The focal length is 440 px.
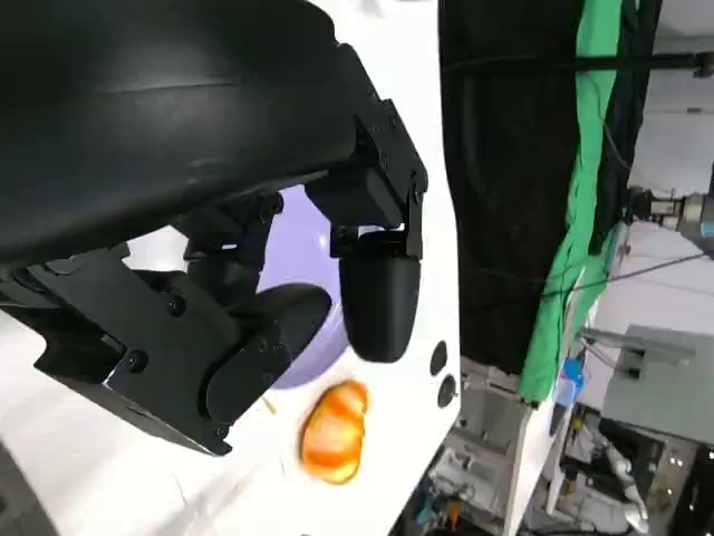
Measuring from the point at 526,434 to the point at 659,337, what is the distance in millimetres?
587

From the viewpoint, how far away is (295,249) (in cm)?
36.7

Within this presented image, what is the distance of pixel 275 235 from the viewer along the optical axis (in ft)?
1.135

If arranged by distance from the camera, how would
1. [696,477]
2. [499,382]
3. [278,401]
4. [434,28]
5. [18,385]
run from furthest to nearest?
1. [696,477]
2. [499,382]
3. [434,28]
4. [278,401]
5. [18,385]

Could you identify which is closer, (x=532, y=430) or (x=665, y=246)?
(x=532, y=430)

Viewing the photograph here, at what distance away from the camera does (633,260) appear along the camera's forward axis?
1.676 metres

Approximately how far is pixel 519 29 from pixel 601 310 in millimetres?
1390

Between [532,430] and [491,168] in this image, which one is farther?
[532,430]

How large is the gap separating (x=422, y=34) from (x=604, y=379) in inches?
69.57

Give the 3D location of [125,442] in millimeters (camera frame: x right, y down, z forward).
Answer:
(-149, 109, 274)

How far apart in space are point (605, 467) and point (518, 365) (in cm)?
106.8

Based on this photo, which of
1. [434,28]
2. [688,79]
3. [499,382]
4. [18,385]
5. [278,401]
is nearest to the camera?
[18,385]

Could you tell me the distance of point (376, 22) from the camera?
0.410 metres

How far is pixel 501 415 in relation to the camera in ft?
8.142

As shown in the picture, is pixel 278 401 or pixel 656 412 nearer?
pixel 278 401

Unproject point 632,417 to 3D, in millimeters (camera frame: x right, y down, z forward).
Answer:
(690, 379, 1115)

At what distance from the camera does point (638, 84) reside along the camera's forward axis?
1.031 meters

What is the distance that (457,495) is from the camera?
2.038 meters

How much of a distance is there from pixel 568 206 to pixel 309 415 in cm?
65.0

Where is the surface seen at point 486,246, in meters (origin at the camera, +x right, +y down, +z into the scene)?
(0.265, -0.050, 0.941)

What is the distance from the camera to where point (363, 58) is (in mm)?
405

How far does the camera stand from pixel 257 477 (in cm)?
38.1

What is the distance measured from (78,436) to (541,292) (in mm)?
851
